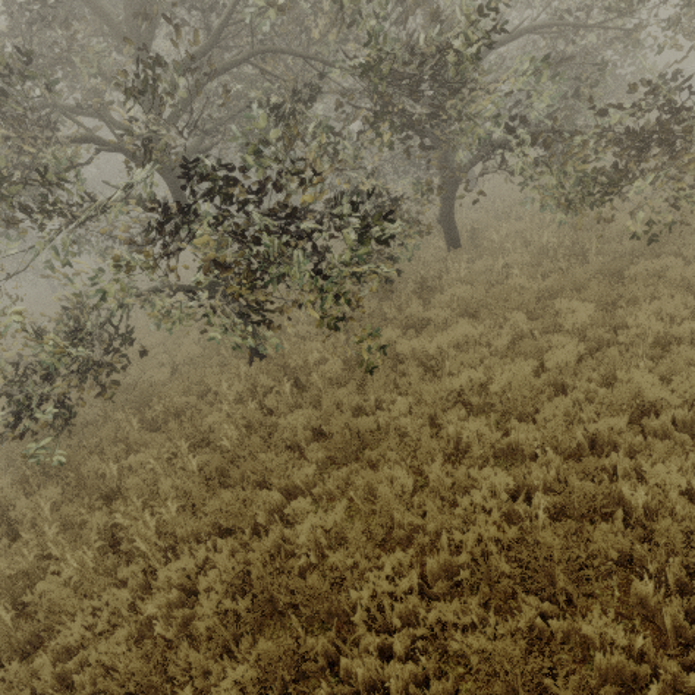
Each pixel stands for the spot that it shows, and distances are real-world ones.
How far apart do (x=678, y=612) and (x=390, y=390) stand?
496cm

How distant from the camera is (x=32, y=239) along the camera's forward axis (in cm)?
2390

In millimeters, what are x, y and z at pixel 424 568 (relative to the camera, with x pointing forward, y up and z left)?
(4937, -2356, -816)

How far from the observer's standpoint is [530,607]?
3.96m

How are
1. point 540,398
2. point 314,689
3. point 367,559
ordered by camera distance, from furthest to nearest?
point 540,398, point 367,559, point 314,689

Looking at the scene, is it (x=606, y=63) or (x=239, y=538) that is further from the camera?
(x=606, y=63)

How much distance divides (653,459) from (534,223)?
962 cm

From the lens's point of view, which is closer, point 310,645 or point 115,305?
point 310,645

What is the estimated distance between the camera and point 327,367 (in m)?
8.49

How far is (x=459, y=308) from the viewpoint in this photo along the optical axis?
10.2m

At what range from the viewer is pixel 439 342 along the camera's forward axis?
8.33 m

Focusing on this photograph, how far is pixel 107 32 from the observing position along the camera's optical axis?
965cm

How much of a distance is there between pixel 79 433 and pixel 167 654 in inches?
249

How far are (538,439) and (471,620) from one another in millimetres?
2323

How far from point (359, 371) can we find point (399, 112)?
4.70 meters

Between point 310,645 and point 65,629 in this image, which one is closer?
point 310,645

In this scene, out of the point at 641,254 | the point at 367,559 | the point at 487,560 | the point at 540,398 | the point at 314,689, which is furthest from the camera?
the point at 641,254

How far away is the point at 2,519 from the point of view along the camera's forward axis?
7.55 metres

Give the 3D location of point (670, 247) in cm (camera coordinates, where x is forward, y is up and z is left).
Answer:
(956, 198, -643)

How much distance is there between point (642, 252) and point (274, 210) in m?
8.87

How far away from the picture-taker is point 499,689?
11.5 feet

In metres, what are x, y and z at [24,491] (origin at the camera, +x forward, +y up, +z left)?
(8.44, -2.68, 5.97)

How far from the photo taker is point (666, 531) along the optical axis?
433 centimetres
